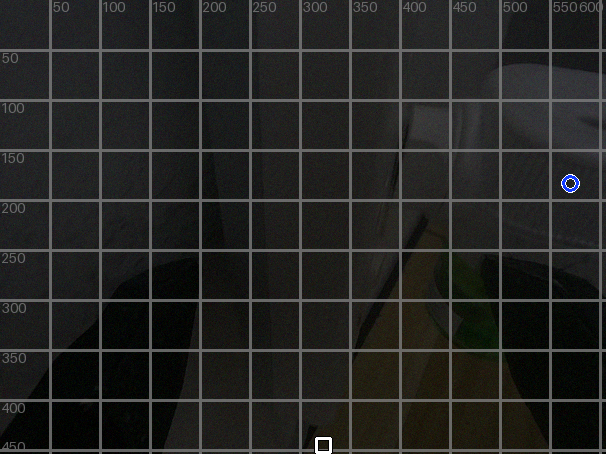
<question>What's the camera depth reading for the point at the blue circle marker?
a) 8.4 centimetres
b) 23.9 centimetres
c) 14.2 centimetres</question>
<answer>a) 8.4 centimetres</answer>
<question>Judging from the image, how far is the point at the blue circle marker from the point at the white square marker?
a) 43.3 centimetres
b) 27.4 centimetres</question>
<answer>b) 27.4 centimetres</answer>
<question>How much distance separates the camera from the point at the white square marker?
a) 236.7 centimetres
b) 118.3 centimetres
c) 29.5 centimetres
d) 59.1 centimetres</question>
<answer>c) 29.5 centimetres</answer>
